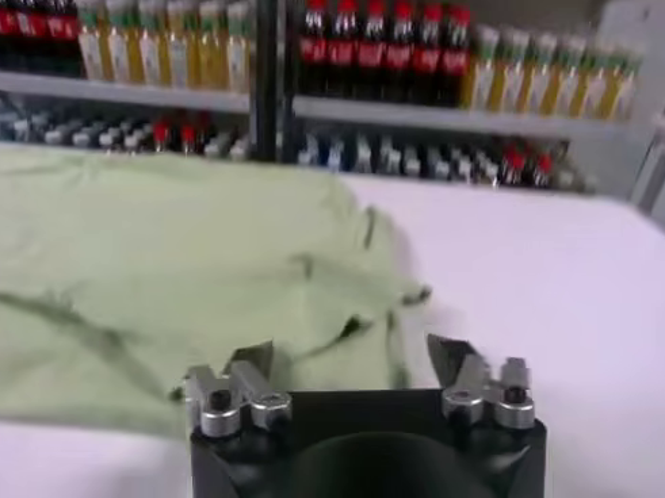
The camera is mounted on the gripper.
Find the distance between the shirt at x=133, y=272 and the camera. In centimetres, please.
31.3 cm.
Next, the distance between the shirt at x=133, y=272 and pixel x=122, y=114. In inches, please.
51.6 in.
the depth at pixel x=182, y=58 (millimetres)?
1143 mm.
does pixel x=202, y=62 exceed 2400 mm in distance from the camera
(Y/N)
N.
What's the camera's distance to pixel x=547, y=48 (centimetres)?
110.3 cm.
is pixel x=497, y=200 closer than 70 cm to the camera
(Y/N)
Y.
